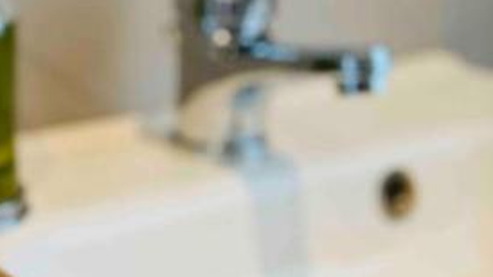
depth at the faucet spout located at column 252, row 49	102.0cm
